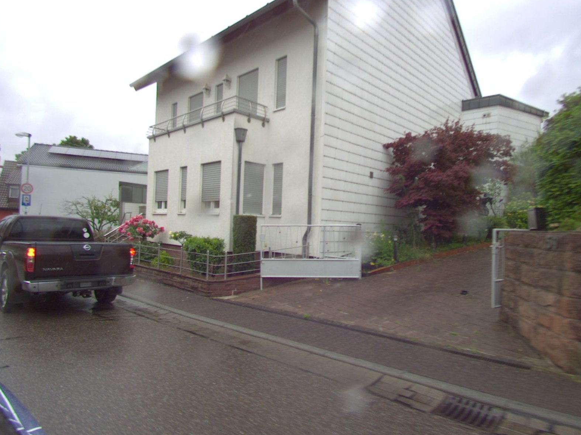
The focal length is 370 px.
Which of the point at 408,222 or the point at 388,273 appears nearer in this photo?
the point at 388,273

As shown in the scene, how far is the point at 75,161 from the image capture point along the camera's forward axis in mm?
28418

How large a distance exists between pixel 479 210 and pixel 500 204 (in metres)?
4.75

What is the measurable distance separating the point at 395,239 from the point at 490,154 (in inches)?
152

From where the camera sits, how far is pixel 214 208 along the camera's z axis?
1060 centimetres

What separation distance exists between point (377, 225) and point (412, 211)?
7.36 feet

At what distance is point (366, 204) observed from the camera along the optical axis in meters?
10.5

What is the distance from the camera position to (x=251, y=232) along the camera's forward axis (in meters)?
9.02

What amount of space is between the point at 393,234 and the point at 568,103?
5.40m

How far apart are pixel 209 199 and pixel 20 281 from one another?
17.9ft

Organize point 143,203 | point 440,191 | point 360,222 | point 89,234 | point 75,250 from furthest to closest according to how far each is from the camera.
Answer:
point 143,203, point 360,222, point 440,191, point 89,234, point 75,250

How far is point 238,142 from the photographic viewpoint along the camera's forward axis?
9.91 m

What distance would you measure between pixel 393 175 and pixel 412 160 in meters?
1.21

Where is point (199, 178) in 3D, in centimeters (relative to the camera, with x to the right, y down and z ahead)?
(-271, -113, 1102)

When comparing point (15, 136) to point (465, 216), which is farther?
point (15, 136)

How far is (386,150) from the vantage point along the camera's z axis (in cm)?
1134

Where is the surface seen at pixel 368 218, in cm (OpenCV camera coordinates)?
(229, 2, 1066)

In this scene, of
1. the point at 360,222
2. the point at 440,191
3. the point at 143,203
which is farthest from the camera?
the point at 143,203

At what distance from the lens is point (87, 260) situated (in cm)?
637

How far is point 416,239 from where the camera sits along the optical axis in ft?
33.7

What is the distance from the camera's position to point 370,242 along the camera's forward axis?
9.25 m

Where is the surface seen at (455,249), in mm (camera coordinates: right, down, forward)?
(4697, 893, 10371)

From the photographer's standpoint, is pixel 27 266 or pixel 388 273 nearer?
pixel 27 266
